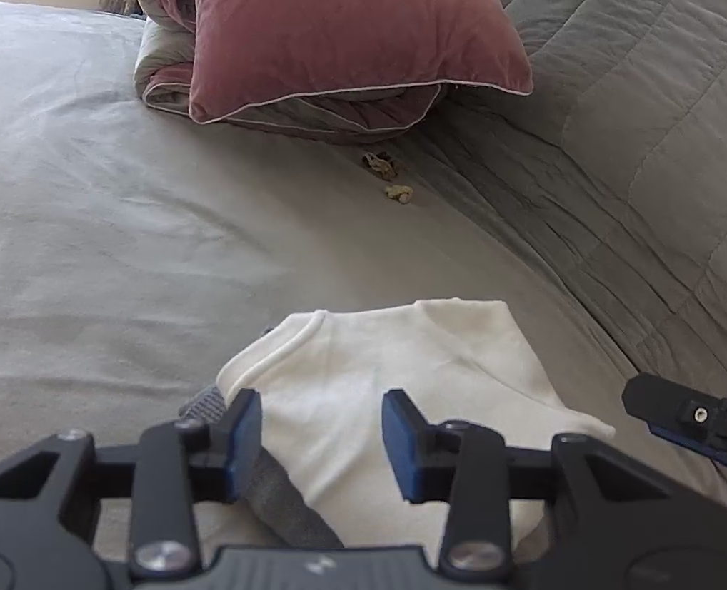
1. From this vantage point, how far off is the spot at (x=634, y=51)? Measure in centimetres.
around 62.2 centimetres
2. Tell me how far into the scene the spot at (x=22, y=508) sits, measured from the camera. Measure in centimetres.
around 6.1 centimetres
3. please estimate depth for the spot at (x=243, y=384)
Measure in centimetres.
around 24.6 centimetres
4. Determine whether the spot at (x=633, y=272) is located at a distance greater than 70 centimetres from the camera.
no
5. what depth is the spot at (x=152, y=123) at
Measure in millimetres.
around 632 millimetres
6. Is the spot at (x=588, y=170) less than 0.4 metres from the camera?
no
